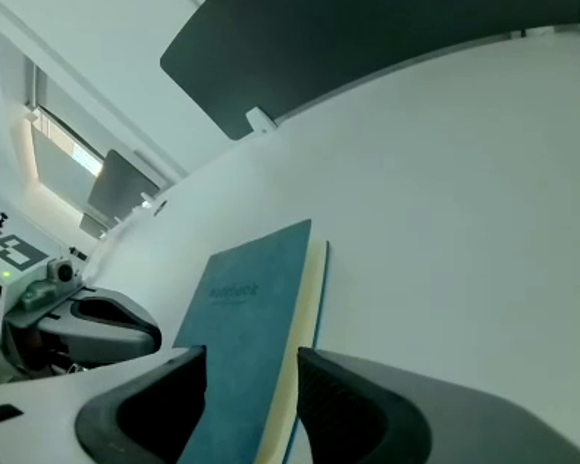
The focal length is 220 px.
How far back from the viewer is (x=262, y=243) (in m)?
0.204

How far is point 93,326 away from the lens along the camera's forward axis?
0.125m

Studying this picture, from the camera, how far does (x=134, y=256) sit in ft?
1.687

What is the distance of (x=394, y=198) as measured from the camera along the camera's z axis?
184mm

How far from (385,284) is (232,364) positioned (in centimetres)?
12.2

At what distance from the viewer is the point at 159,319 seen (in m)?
0.265

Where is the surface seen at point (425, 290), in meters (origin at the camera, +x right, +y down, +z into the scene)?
(0.085, 0.035, 0.130)

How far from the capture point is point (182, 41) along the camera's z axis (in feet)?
0.967

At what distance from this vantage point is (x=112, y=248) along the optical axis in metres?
0.809

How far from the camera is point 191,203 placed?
0.466m

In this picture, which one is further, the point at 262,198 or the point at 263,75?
the point at 263,75

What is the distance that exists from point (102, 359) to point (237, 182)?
0.326 metres

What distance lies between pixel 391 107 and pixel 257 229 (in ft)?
0.754

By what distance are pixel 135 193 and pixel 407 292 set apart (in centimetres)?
98.8

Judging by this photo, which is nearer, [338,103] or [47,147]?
[338,103]

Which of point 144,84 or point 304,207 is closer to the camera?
point 304,207

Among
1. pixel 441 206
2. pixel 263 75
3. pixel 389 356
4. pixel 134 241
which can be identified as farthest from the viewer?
pixel 134 241

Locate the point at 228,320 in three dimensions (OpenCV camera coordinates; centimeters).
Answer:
(-5.0, 7.5, 17.1)

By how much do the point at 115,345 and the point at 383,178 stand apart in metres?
0.272

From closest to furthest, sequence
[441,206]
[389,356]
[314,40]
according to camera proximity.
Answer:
[389,356]
[441,206]
[314,40]

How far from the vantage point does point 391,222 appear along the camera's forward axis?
0.172 metres

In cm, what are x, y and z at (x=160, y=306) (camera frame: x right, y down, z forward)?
(-19.1, 11.3, 28.5)

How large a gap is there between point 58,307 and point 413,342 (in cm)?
27.4
